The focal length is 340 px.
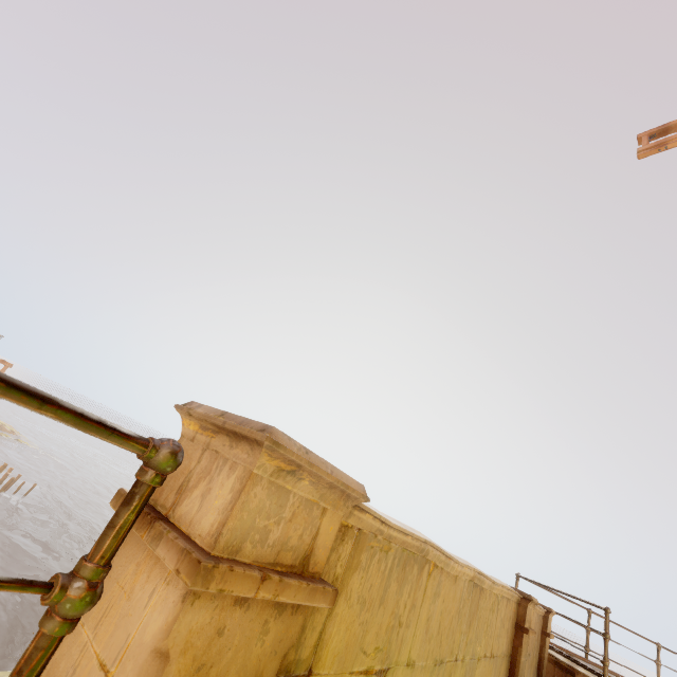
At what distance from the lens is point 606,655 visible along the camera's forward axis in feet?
17.7

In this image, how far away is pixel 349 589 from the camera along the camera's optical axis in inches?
60.3

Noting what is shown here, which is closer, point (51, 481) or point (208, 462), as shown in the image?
point (208, 462)

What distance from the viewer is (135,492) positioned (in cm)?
93

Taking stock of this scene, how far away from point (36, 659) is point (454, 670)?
3.04 metres

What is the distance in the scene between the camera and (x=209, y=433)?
116cm

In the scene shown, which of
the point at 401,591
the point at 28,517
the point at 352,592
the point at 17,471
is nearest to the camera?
the point at 352,592

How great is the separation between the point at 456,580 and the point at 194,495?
8.02ft

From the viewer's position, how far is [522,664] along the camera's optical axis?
4.15 m

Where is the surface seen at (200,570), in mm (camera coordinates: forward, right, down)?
(810, -330, 555)

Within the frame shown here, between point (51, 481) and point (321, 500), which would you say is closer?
point (321, 500)

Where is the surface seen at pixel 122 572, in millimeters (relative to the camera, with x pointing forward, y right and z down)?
(1016, -649, 703)

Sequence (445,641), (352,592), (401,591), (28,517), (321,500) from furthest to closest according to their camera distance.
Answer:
(28,517), (445,641), (401,591), (352,592), (321,500)

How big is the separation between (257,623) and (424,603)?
5.31 feet

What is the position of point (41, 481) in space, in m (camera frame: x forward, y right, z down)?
(35.59, -31.20, 15.07)

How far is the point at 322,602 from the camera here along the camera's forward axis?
1.15 m

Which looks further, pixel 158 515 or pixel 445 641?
pixel 445 641

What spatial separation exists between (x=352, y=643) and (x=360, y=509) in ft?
2.08

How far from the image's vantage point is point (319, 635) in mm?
1386

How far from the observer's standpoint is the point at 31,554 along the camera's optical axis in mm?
20812

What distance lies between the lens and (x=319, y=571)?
1.22 meters

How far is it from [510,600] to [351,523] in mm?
3873

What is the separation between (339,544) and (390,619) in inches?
30.8
